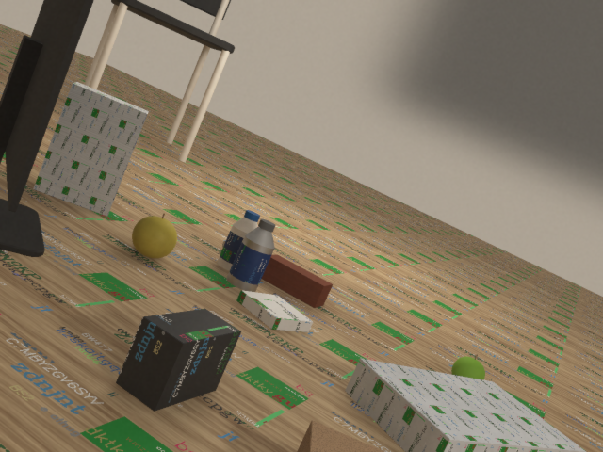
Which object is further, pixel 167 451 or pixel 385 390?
pixel 385 390

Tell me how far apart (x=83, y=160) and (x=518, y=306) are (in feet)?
6.011

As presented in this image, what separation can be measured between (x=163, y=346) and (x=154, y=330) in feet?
0.060

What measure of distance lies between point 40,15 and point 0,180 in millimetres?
311

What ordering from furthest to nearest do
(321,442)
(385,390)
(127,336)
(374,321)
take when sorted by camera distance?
(374,321), (385,390), (127,336), (321,442)

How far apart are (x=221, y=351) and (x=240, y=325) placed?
29.0 cm

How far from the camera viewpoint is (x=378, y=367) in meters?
0.958

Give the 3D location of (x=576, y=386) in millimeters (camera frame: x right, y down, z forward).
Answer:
(671, 393, 1653)

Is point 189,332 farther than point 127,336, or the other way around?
point 127,336

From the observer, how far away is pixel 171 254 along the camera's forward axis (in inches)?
50.01

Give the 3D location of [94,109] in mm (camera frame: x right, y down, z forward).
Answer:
(-392, -221, 1282)

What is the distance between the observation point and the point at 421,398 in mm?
909

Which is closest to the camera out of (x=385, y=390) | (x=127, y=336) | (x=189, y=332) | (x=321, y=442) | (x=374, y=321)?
(x=321, y=442)

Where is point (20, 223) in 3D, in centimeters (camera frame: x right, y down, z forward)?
(-43.5, -0.4, 104.5)

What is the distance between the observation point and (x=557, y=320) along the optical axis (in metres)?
2.651

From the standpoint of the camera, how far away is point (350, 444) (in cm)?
65.5

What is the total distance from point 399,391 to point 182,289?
1.313 ft

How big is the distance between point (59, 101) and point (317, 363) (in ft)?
6.618

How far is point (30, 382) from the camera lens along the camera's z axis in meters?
0.650

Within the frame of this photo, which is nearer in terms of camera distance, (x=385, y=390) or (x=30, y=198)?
(x=385, y=390)

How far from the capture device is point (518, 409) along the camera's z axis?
105.6 cm

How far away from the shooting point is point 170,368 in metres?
0.688

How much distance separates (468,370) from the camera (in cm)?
121.7
